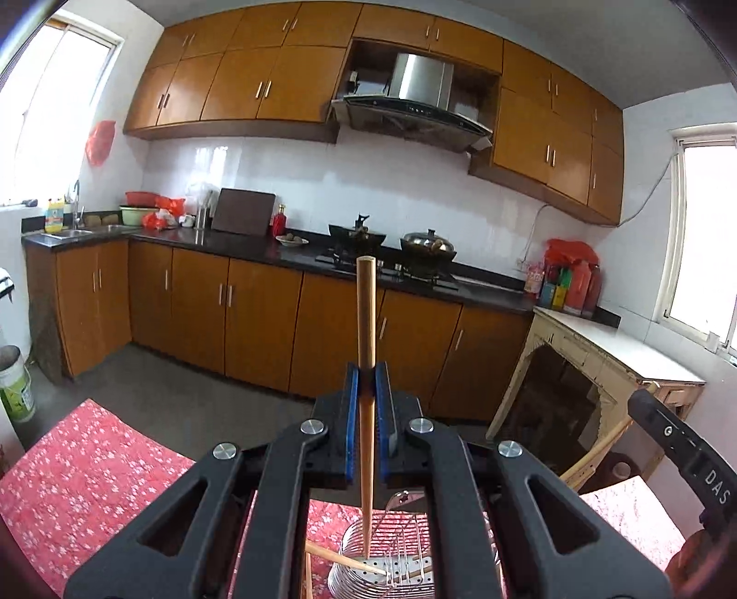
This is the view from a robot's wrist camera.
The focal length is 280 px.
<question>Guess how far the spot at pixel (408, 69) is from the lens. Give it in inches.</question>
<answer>47.9 in</answer>
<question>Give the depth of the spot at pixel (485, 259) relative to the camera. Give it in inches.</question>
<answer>71.2 in</answer>
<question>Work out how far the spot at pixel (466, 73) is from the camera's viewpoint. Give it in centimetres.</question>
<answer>126.6 cm</answer>
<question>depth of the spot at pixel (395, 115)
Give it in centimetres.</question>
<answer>126.0 cm</answer>
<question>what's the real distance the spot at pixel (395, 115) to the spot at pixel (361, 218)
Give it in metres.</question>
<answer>0.592 m</answer>
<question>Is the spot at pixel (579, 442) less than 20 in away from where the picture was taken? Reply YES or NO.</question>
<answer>NO</answer>
